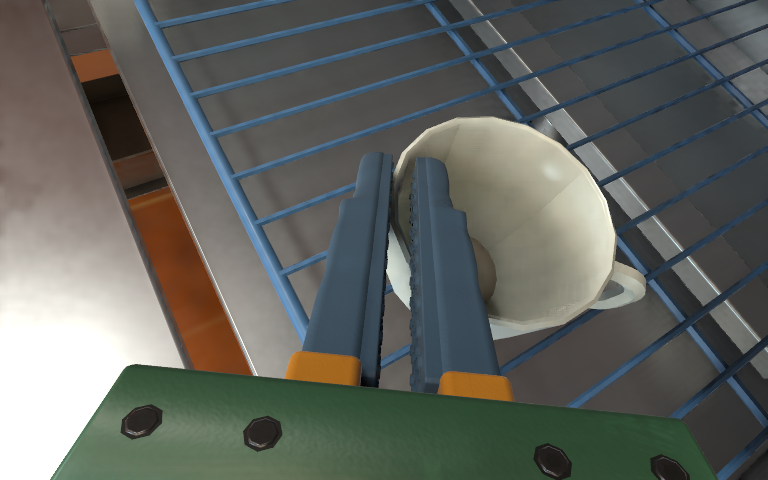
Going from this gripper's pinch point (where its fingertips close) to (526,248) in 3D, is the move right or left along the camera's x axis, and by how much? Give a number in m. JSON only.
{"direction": "right", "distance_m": 0.058}

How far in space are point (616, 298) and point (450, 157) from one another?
8.7 centimetres

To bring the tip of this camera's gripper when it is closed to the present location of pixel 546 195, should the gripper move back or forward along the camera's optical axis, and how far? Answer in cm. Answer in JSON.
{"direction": "forward", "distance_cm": 2.1}

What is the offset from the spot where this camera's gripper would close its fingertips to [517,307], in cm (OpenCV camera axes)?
(5.0, 5.3, 2.3)

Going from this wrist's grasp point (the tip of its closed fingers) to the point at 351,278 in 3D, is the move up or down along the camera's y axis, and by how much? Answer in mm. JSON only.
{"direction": "down", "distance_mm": 33}

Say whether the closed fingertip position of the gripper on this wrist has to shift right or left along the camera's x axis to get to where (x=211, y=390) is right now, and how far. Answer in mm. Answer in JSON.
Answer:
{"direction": "left", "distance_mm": 30}

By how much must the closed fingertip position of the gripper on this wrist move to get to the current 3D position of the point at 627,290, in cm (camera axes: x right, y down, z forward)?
(8.5, 4.3, 0.2)

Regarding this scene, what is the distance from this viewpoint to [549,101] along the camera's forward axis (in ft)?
1.187

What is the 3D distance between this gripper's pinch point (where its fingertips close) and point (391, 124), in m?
0.109

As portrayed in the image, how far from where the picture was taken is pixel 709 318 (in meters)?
0.337

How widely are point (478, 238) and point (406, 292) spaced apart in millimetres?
69

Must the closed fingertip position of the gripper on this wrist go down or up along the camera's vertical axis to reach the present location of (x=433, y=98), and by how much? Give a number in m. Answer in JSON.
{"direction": "up", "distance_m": 0.100}

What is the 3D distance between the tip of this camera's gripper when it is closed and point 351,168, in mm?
182

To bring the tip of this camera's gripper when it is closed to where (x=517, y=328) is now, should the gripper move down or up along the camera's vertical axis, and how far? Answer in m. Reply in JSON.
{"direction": "down", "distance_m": 0.051}

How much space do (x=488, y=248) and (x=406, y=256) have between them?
0.086 m

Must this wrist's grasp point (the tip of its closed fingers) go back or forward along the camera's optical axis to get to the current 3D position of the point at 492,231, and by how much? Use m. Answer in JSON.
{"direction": "forward", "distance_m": 0.046}

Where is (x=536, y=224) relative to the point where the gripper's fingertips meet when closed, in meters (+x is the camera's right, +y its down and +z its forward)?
(0.061, 0.017, 0.031)

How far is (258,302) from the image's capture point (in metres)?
0.285

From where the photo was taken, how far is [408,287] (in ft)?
0.513

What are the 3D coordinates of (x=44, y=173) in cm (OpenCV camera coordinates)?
(-20.7, -4.1, 27.1)
